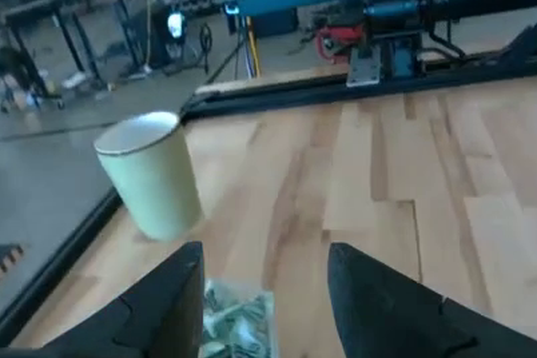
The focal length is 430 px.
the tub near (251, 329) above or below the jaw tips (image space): Below.
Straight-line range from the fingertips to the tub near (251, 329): 7 inches.
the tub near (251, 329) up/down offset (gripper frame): Down: 5 inches.
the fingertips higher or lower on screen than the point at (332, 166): Lower.
